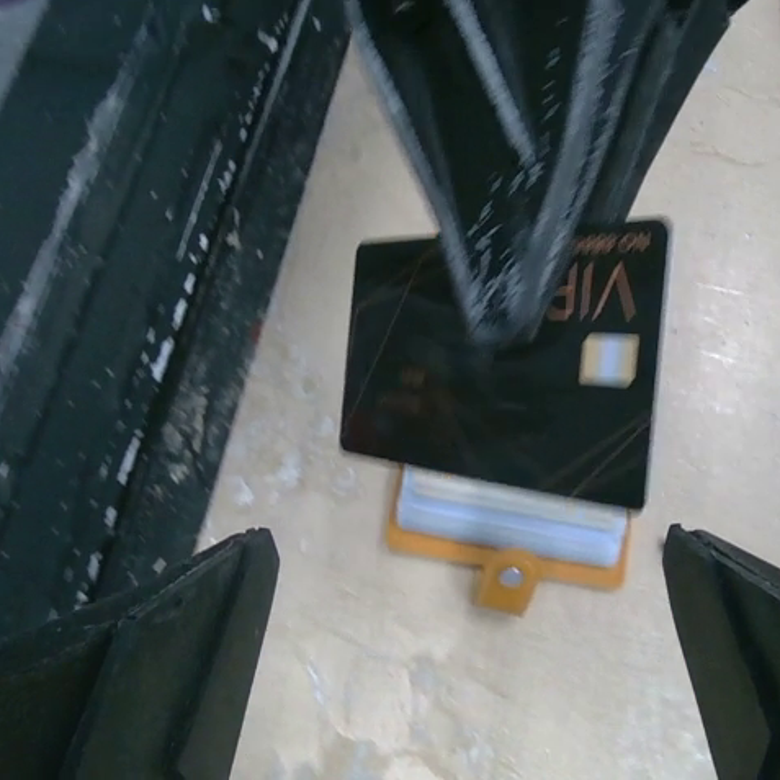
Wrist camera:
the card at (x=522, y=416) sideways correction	right: 10 mm
